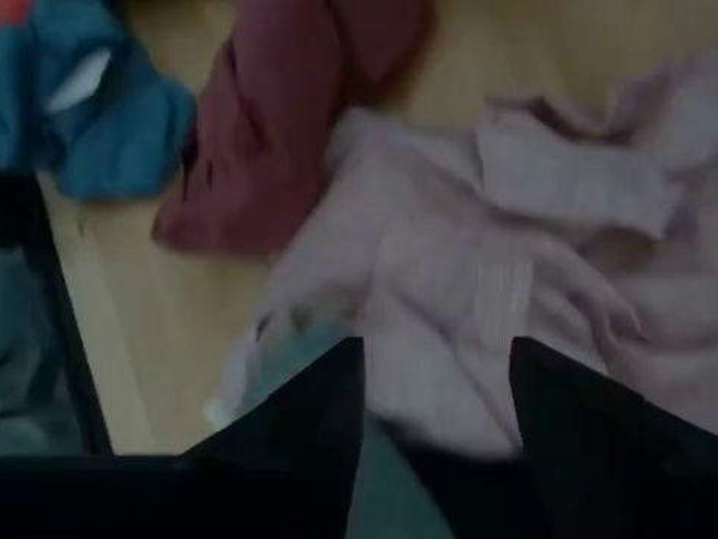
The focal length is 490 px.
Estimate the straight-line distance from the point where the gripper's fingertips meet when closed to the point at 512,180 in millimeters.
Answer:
102

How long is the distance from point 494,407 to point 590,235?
0.08 m

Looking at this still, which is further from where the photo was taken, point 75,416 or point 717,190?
point 75,416

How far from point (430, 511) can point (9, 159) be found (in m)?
0.30

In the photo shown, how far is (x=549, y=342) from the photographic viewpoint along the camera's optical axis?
0.18 metres

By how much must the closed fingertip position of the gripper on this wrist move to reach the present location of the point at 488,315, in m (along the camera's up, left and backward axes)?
(0.001, -0.034, -0.083)

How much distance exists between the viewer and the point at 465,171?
0.21m

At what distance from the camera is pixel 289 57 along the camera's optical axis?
23.2 centimetres

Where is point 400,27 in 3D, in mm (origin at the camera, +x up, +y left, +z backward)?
(133, -23, -266)

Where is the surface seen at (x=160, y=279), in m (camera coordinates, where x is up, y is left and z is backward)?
(-0.006, 0.127, -0.320)

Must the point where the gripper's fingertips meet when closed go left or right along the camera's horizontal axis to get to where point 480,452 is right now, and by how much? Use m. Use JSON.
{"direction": "right", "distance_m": 0.029}

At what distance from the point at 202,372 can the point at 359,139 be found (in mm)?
170

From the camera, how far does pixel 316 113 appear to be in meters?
0.24

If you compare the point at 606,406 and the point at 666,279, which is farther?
the point at 666,279

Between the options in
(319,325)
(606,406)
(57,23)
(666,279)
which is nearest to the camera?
(606,406)

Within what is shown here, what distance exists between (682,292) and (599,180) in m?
0.05

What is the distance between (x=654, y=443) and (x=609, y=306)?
13.4 cm

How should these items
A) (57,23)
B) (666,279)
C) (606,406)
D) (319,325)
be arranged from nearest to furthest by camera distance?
(606,406), (666,279), (319,325), (57,23)

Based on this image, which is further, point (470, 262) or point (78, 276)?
point (78, 276)

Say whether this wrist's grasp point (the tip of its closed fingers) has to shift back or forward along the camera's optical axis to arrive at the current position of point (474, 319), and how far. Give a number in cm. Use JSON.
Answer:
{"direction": "forward", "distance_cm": 8.7}

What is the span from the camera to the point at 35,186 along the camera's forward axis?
34.7 cm

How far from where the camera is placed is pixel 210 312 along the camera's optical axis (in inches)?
12.04

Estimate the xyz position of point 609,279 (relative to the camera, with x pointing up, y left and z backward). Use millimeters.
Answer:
(-4, -97, -182)

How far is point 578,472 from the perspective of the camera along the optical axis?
73 millimetres

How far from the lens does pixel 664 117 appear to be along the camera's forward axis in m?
0.20

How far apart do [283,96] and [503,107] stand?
103 mm

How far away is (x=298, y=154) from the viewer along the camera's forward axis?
0.23 meters
